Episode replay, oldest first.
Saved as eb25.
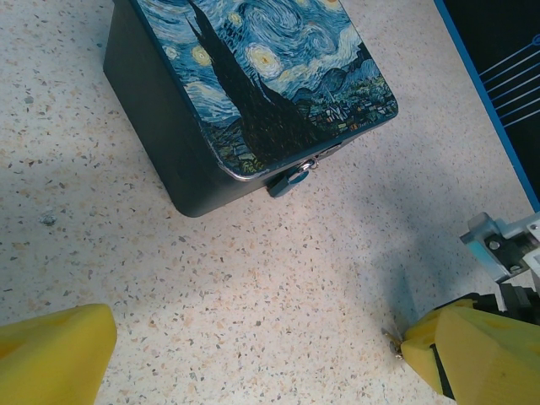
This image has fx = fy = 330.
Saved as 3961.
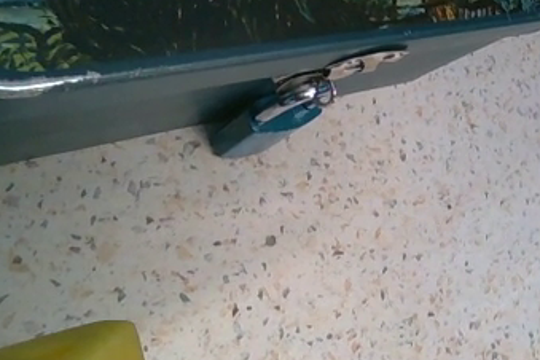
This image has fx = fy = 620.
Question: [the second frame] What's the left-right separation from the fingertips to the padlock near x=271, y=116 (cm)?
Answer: left: 2.6

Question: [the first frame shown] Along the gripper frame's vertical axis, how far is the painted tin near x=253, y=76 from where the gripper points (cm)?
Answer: up: 5.2

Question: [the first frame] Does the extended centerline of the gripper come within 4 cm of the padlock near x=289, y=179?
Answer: Yep

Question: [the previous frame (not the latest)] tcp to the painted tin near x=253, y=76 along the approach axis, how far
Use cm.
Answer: 12.5

